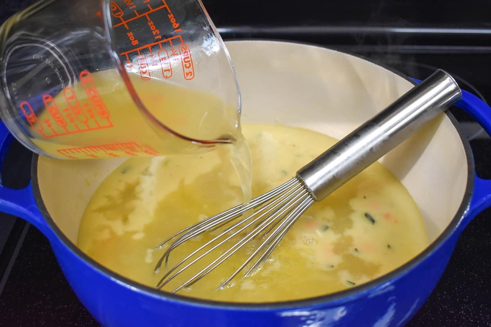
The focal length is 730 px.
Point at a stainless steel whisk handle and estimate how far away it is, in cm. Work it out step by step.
Position in the image: (379, 134)
Edge pixels: (307, 186), (454, 80)
Size in pixels = sqrt((454 - 307)^2 + (186 - 80)^2) = 181 px
Real size: about 12.1 cm
Distance = focal length * real size / size in pixels = 730 * 12.1 / 181 = 48.8 cm
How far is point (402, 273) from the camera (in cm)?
38.2
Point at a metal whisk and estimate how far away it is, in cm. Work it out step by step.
Position in the image: (311, 182)
Edge pixels: (157, 285), (456, 85)
Size in pixels = sqrt((456 - 157)^2 + (285 - 85)^2) = 360 px
Real size: about 24.1 cm
Distance = focal length * real size / size in pixels = 730 * 24.1 / 360 = 48.9 cm
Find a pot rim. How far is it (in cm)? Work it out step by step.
Position in the image: (295, 303)
Edge pixels: (72, 251), (467, 207)
Size in pixels = sqrt((467 - 72)^2 + (251 - 207)^2) = 397 px
Real size: about 20.8 cm
Distance = focal length * real size / size in pixels = 730 * 20.8 / 397 = 38.2 cm
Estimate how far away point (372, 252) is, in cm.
50.1
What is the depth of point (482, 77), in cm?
63.9
